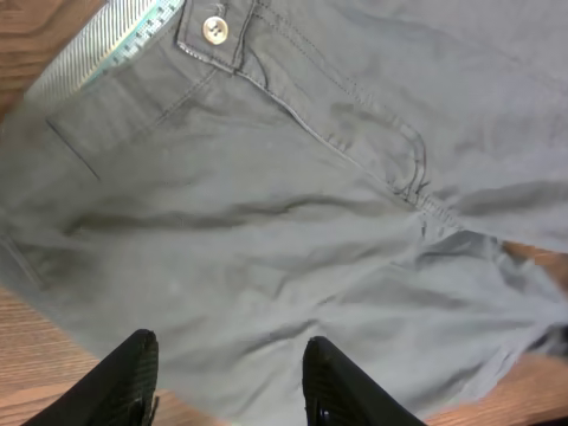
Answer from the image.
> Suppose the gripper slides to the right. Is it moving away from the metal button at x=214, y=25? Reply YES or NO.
YES
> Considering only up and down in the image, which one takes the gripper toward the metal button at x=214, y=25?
Up
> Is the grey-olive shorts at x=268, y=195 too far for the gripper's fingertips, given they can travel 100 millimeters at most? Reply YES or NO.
YES
